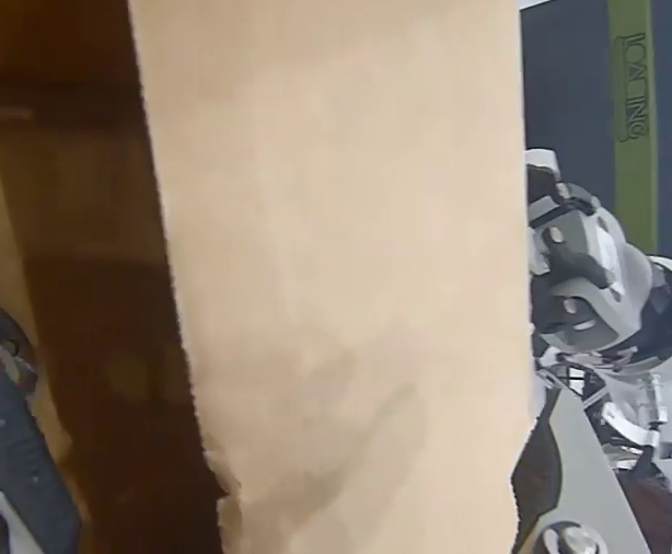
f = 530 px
1. does the spot at pixel (x=132, y=163) sit further than 10 cm away from the lens
Reply YES or NO.
YES
2. does the spot at pixel (x=264, y=256) sit further than 17 cm away from the lens
Reply YES or NO.
NO
3. does the spot at pixel (x=609, y=256) sit further than 63 cm away from the lens
Reply YES or NO.
NO
4. does the spot at pixel (x=47, y=212) sit further than 50 cm away from the lens
Reply YES or NO.
NO
5. does the spot at pixel (x=621, y=393) sit further than 14 cm away from the lens
Reply YES or NO.
YES
6. does the spot at pixel (x=309, y=351) sit further than 9 cm away from the lens
Reply YES or NO.
YES
7. how far away is the spot at pixel (x=648, y=518) from the camera in this shot
Report lengths in cm.
76.8 cm
